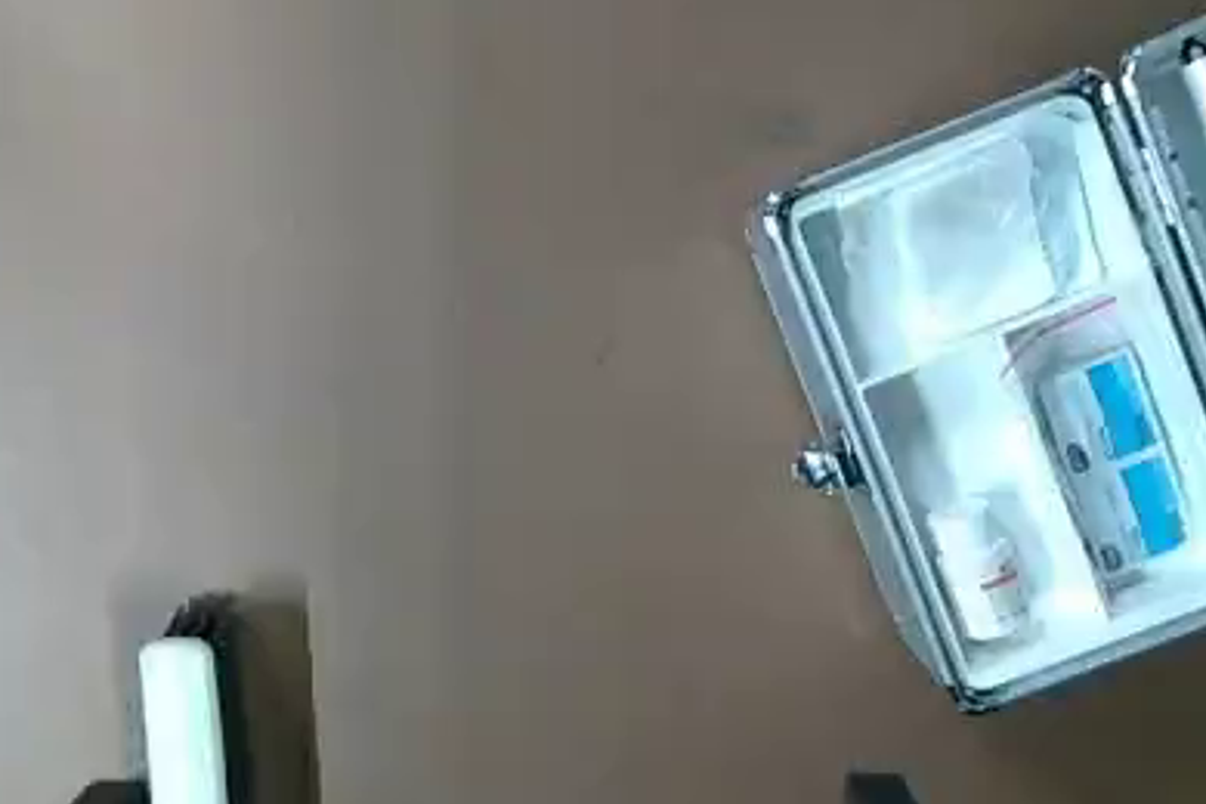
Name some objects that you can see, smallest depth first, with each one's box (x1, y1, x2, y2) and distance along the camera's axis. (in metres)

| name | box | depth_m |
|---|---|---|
| clear plastic bag | [838, 130, 1101, 368] | 0.534 |
| small white bottle | [928, 495, 1030, 643] | 0.541 |
| white plastic packet | [1011, 300, 1191, 588] | 0.548 |

